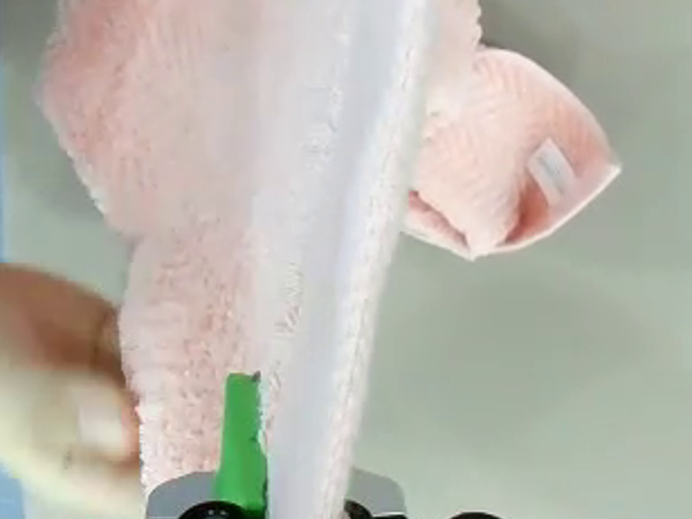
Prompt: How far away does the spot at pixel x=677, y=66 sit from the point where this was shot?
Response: 47.1cm

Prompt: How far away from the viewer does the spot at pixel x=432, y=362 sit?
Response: 55.8cm

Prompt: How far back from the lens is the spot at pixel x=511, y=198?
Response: 49.3cm

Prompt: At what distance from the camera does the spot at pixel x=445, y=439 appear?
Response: 57.5cm

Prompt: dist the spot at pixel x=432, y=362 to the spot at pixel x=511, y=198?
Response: 13.2cm

